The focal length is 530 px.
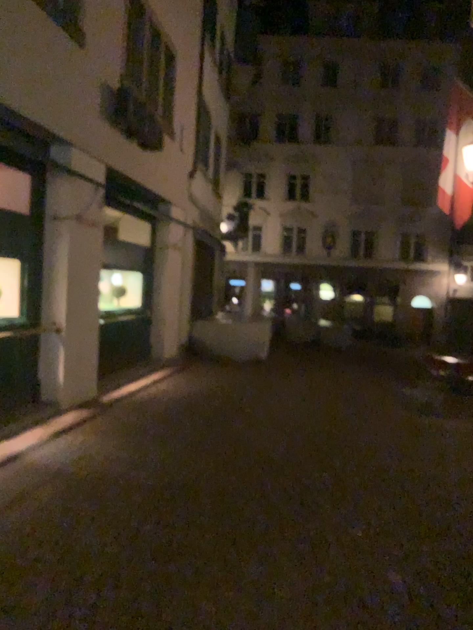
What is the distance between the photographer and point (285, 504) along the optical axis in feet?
13.3

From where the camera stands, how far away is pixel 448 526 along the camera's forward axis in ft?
12.9

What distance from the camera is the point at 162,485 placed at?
4277 millimetres

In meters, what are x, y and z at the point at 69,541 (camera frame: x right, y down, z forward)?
(-1.02, 1.43, 3.26)

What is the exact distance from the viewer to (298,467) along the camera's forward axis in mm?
4859

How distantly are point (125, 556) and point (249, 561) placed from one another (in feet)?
2.39

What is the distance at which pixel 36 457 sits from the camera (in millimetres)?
4594

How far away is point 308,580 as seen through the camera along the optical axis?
9.89 feet

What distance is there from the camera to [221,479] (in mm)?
4465

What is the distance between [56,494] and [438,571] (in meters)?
2.64

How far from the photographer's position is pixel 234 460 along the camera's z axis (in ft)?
16.3

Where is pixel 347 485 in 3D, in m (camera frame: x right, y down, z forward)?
(0.96, 1.51, 4.56)

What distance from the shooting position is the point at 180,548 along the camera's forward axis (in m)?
3.27

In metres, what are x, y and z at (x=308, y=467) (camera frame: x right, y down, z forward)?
(0.66, 1.46, 4.88)
